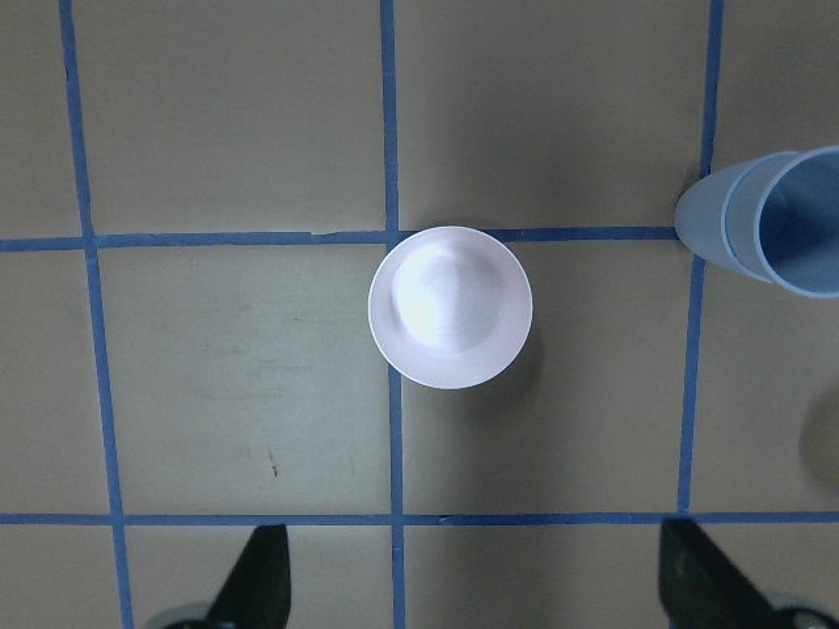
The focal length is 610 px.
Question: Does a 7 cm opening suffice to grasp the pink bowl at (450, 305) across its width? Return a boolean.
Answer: false

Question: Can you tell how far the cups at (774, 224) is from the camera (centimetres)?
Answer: 43.1 cm

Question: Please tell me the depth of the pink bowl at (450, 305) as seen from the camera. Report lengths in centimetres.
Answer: 48.1 cm

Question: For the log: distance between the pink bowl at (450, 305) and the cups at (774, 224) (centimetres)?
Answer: 24.0 cm

